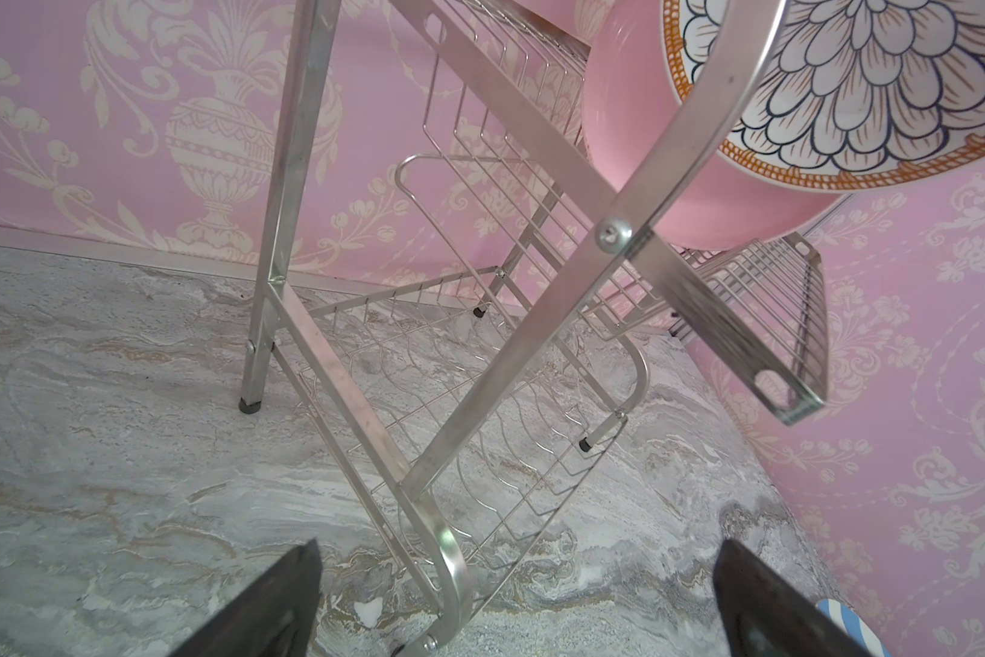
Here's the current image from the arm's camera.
1. What's the camera depth reading for the dish rack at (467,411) in meters?
Maybe 0.171 m.
2. What's the camera depth reading for the pink plate at (733,208) in meters?
Maybe 0.294 m.
3. What's the camera depth reading for the petal-patterned plate at (917,70) in meters?
Maybe 0.216 m.
4. In the photo, does the petal-patterned plate at (917,70) appear to the left of the hand? (Y/N)
N
5. Side offset from my fingertips to the dish rack in meters?
For the dish rack: 0.019 m to the left.
